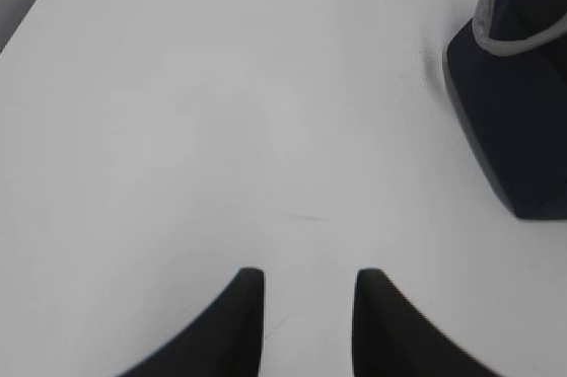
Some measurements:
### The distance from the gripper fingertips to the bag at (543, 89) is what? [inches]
14.0 inches

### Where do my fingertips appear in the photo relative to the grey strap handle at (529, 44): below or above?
below

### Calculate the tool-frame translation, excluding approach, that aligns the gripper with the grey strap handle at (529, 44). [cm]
17.4 centimeters right; 4.7 centimeters up

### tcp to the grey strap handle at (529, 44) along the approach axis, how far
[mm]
320 millimeters

